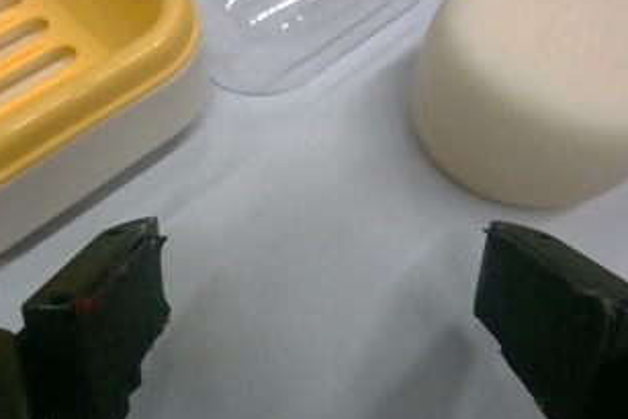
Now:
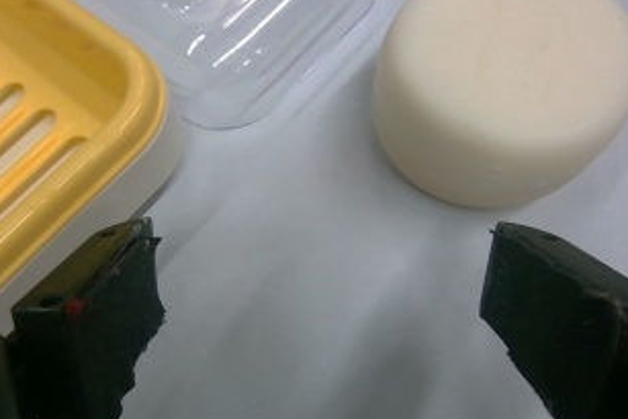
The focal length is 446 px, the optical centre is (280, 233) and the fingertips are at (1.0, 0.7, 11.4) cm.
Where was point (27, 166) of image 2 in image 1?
[36, 98]
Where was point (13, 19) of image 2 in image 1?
out of view
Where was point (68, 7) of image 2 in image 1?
out of view
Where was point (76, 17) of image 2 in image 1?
out of view
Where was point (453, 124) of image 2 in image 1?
[507, 92]
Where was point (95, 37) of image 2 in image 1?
out of view
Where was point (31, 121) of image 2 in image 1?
[51, 58]
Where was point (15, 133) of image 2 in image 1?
[30, 67]
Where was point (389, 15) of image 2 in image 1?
[433, 10]
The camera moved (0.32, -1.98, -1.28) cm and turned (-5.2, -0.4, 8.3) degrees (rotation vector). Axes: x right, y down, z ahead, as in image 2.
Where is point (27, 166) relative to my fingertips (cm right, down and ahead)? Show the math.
Match in image 1: (36, 98)
Lens distortion: small
Corrected for the turn = (36, 98) rotated by (5.2, 0.4, -8.3) degrees = (13, 91)
Disparity in y = 91 − 166 = -75 px
Pixels from centre = 91 − 233 = -142 px
Depth = (focal length × move down − pixels from centre × move ahead) / disparity = (446 × (-1.98) − (-142) × (-1.28)) / (-75) = (-883.08 − 181.76) / (-75) = -1064.84 / (-75) = 14.2 cm
Right of the camera = (x − centre x) × depth / focal length = (27 − 280) × 14.2 / 446 = -8.1 cm
Down from the camera = (y − centre y) × depth / focal length = (166 − 233) × 14.2 / 446 = -2.1 cm
Offset = (right, down, depth) − fingertips = (-8.1, -2.1, 14.2) − (1.0, 0.7, 11.4) = (-9.1, -2.8, 2.8) cm
Between the fingers? no
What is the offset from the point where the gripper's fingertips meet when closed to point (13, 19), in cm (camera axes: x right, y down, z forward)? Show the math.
Match in image 1: out of view, so can't triangulate
Estimated depth ≈ 14.9 cm
Right of the camera ≈ -9.0 cm
Down from the camera ≈ -7.3 cm
Offset = (right, down, depth) − fingertips = (-9.0, -7.3, 14.9) − (1.0, 0.7, 11.4) = (-10.0, -8.0, 3.5) cm
Between the fingers? no
